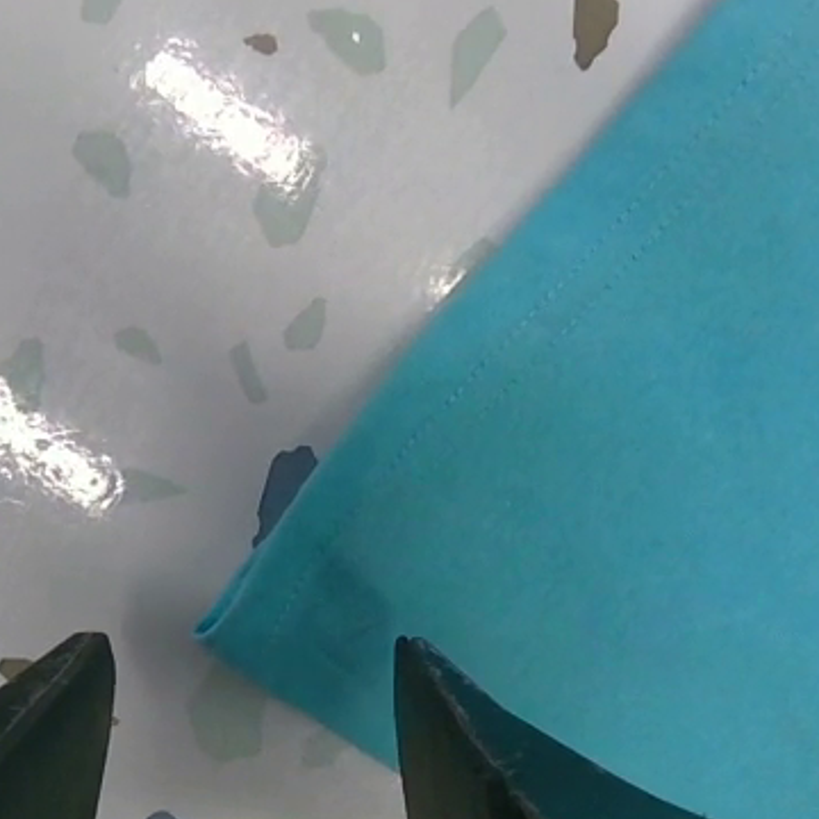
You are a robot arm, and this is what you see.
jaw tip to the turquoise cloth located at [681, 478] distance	81 mm
